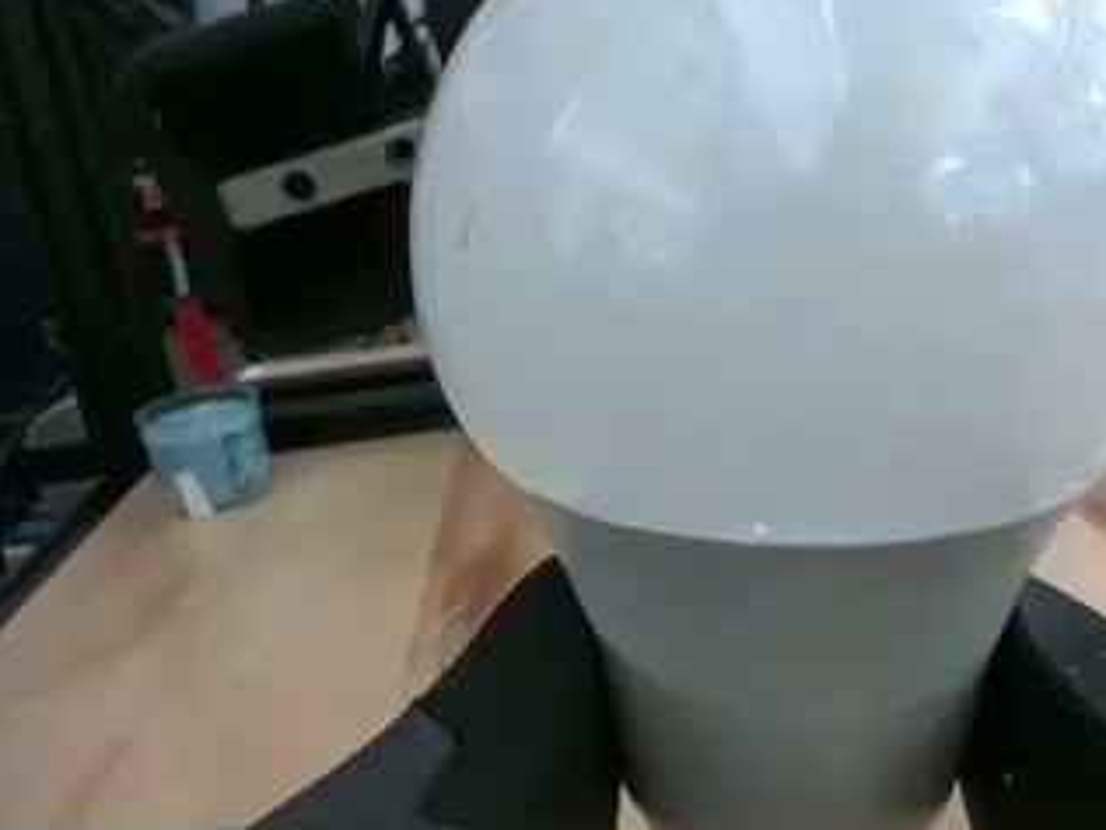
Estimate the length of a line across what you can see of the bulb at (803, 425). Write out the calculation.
Real size ≈ 4.4 cm
Edges: (415, 263), (1047, 528)
Size in the image = √((1047 - 415)² + (528 - 263)²) = 685 px
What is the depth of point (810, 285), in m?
0.062
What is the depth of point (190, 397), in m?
0.496
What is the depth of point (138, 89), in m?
0.194
